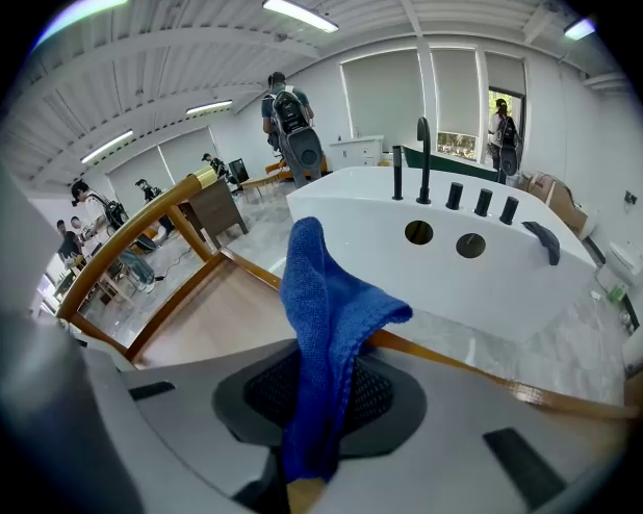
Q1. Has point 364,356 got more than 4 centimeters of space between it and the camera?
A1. yep

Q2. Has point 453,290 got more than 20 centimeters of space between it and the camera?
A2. yep

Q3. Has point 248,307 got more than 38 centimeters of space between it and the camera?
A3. nope

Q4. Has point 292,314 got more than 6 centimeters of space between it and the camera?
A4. yep

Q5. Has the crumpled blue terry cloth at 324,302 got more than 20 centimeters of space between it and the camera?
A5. nope

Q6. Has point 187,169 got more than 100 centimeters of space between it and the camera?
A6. yep

